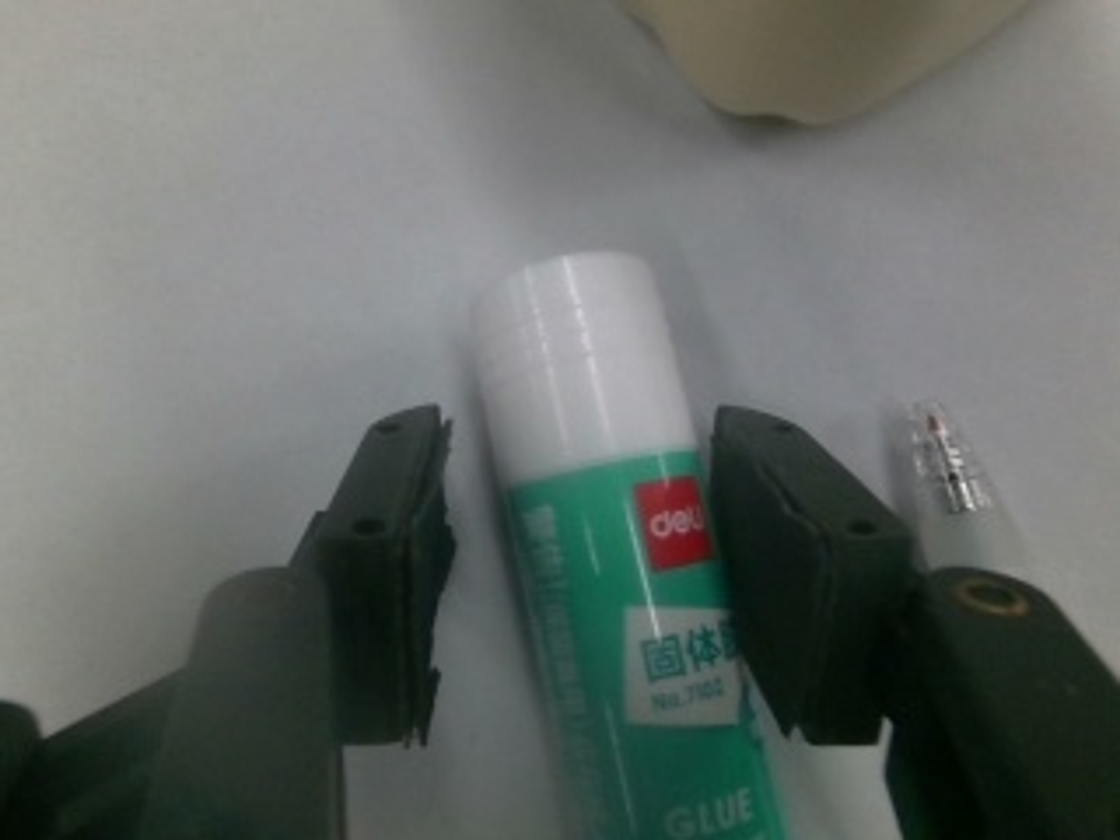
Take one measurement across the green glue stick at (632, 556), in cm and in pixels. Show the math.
True size ≈ 2.5 cm
Edges: (514, 582), (712, 539)
Size in pixels = √((712 - 514)² + (582 - 539)²) = 203 px
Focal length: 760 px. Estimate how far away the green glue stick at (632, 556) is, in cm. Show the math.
Distance from the camera = focal length × true size / size in pixels = 760 × 2.5 / 203 = 9.4 cm
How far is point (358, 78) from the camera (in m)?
0.12
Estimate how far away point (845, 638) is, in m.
0.07
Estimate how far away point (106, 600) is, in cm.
11.0
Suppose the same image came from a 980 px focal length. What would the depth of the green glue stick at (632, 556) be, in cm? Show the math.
Distance from the camera = focal length × true size / size in pixels = 980 × 2.5 / 203 = 12.1 cm
